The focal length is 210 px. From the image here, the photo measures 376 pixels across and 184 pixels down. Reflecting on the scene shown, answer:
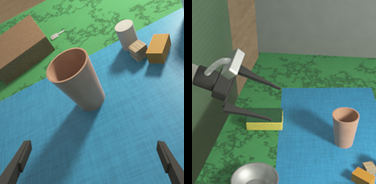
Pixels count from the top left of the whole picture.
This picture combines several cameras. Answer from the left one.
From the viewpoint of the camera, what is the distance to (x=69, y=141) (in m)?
0.37

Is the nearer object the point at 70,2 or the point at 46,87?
the point at 46,87

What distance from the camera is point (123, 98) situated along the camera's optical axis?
37.6 centimetres

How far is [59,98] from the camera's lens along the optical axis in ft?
1.46

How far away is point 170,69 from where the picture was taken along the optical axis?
370mm

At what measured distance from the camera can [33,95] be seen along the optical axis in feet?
1.61

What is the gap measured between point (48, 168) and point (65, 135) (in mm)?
62

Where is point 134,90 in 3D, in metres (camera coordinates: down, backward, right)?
(-0.003, -0.376, 0.076)

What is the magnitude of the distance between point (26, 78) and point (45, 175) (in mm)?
278

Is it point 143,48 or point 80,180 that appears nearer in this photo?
point 80,180

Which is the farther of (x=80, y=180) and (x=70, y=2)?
(x=70, y=2)

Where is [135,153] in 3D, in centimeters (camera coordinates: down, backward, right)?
(8.9, -30.5, 6.4)

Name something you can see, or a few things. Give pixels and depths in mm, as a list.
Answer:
- block [158,48]: 376 mm
- cup [80,83]: 324 mm
- key [56,35]: 613 mm
- box [18,50]: 559 mm
- cylinder [126,33]: 411 mm
- cube [138,50]: 395 mm

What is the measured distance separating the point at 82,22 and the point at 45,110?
0.29 meters

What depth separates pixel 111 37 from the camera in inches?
19.68

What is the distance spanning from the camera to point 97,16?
0.59 metres

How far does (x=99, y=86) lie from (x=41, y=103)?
0.16m

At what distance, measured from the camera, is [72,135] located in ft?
1.22
